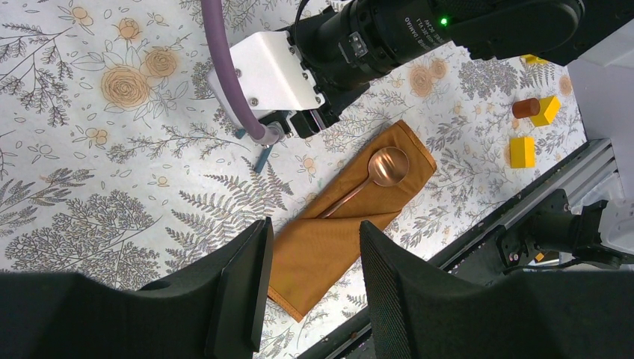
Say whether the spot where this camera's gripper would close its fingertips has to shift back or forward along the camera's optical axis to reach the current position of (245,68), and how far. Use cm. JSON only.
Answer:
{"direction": "forward", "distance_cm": 5.2}

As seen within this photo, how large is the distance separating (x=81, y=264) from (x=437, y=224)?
42.4 cm

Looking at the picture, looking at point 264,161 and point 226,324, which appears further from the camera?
point 264,161

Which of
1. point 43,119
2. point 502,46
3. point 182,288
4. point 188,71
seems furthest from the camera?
point 188,71

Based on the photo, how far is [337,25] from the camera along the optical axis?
230 millimetres

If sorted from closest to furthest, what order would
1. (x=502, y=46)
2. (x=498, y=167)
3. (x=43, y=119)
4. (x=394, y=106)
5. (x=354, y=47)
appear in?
1. (x=502, y=46)
2. (x=354, y=47)
3. (x=43, y=119)
4. (x=394, y=106)
5. (x=498, y=167)

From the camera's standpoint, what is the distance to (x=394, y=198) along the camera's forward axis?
1.342 feet

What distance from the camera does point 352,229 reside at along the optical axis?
0.37m

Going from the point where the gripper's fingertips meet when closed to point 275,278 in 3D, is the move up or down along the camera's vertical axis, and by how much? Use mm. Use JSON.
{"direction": "down", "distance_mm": 82}

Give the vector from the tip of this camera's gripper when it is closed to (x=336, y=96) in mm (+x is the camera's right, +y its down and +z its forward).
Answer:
(17, -89, 110)

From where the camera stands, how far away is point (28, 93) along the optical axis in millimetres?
269

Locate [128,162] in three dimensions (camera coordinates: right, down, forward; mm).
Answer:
(-179, -19, 299)

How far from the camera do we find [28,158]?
0.27 meters

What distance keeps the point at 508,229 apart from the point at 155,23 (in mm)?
565

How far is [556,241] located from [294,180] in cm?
43.5

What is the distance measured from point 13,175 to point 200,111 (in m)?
0.16

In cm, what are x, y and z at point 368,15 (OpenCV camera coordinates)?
(3.3, -11.2, 21.3)

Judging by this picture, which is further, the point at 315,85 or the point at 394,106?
the point at 394,106

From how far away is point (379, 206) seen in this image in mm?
402

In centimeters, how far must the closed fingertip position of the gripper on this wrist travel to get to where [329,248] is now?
22.2

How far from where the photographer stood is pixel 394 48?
21.5 centimetres

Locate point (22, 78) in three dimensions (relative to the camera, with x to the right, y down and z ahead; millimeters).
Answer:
(-249, -87, 268)

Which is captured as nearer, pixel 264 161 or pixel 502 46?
pixel 502 46

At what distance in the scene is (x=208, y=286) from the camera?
71 millimetres

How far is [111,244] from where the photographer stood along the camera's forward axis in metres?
0.29

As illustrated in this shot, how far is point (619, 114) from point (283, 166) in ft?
2.35

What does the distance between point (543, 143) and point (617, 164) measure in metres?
0.26
